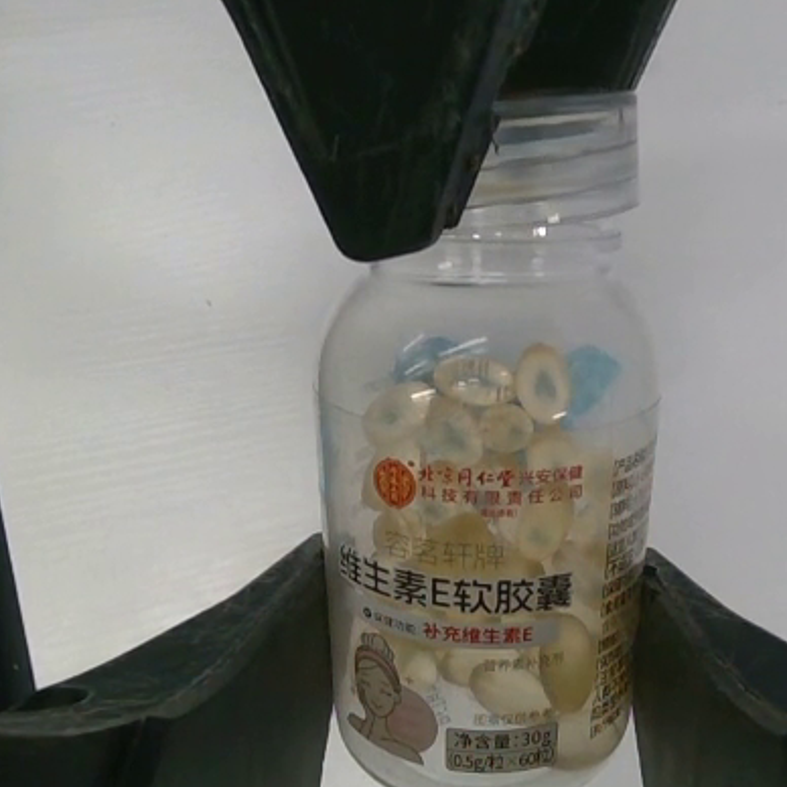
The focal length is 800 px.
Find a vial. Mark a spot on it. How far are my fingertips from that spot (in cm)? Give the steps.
Where the fingertips would meet: at (483, 559), depth ≈ 14.9 cm
Vial: at (487, 388), depth ≈ 9.5 cm
Ahead = object depth - fingertip depth = 9.5 - 14.9 = -5.4 cm
Right of the fingertips ≈ 0.2 cm
Down from the fingertips ≈ -2.7 cm
Distance = √(ahead² + right² + down²) = √((-5.4)² + 0.2² + (-2.7)²) = 6.0 cm
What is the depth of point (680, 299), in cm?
38.7
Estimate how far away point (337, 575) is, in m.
0.114
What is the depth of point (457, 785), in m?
0.113
